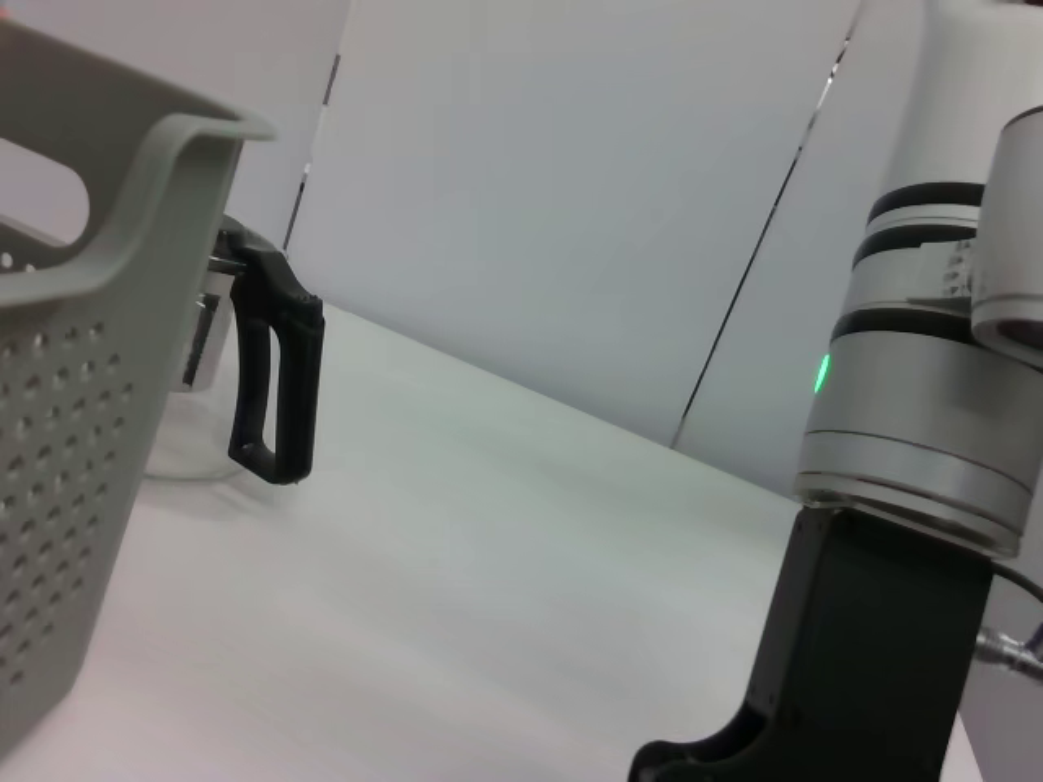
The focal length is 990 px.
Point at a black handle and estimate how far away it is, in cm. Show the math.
Location: (269, 300)
Edge pixels: (273, 246), (278, 483)
Span in pixels = sqrt((278 - 273)^2 + (483 - 246)^2) = 237 px
Real span ≈ 11.1 cm
Distance = focal length * real span / span in pixels = 990 * 11.1 / 237 = 46.4 cm
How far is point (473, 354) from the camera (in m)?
0.876
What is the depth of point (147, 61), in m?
0.752
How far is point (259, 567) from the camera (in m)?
0.431
